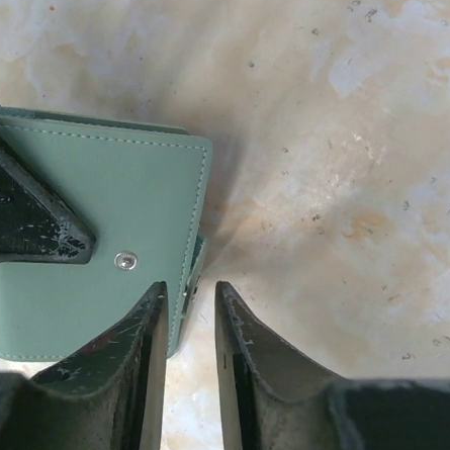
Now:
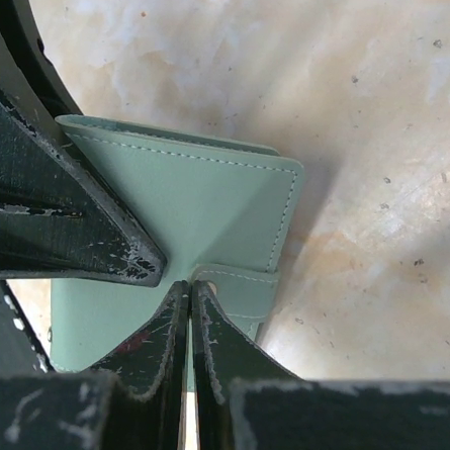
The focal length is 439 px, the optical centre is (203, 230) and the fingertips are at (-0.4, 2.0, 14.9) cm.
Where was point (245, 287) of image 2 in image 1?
[171, 257]
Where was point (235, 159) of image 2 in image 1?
[150, 139]
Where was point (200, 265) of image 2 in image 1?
[127, 239]
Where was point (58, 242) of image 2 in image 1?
out of view
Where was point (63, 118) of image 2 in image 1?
out of view
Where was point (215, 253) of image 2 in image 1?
[140, 227]
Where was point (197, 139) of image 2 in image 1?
[114, 123]
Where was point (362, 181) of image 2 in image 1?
[265, 152]
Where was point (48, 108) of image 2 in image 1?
out of view
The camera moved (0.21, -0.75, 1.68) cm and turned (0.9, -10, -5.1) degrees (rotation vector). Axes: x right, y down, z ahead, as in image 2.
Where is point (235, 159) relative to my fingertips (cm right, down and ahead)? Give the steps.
In image 1: (150, 139)
Lens distortion: small
Corrected for the turn = (150, 139) rotated by (-0.9, 10, 5.1) degrees = (235, 146)
Disparity in y = 146 - 159 = -13 px
Pixels from centre = 146 - 230 = -84 px
Depth = (focal length × move down - pixels from centre × move ahead) / disparity = (439 × (-0.75) - (-84) × 1.68) / (-13) = (-329.25 - (-141.12)) / (-13) = -188.13 / (-13) = 14.5 cm
Right of the camera = (x - centre x) × depth / focal length = (235 - 203) × 14.5 / 439 = 1.1 cm
Down from the camera = (y - centre y) × depth / focal length = (159 - 230) × 14.5 / 439 = -2.3 cm
Offset = (right, down, depth) - fingertips = (1.1, -2.3, 14.5) - (-0.4, 2.0, 14.9) = (1.5, -4.3, -0.4) cm
Between the fingers? no
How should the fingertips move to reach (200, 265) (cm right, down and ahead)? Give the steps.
In image 1: (127, 239)
Lens distortion: small
Corrected for the turn = (127, 239) rotated by (-0.9, 10, 5.1) degrees = (203, 242)
Disparity in y = 242 - 265 = -23 px
Pixels from centre = 242 - 230 = 12 px
Depth = (focal length × move down - pixels from centre × move ahead) / disparity = (439 × (-0.75) - 12 × 1.68) / (-23) = (-329.25 - 20.16) / (-23) = -349.41 / (-23) = 15.2 cm
Right of the camera = (x - centre x) × depth / focal length = (200 - 203) × 15.2 / 439 = -0.1 cm
Down from the camera = (y - centre y) × depth / focal length = (265 - 230) × 15.2 / 439 = 1.2 cm
Offset = (right, down, depth) - fingertips = (-0.1, 1.2, 15.2) - (-0.4, 2.0, 14.9) = (0.3, -0.8, 0.3) cm
Between the fingers? maybe
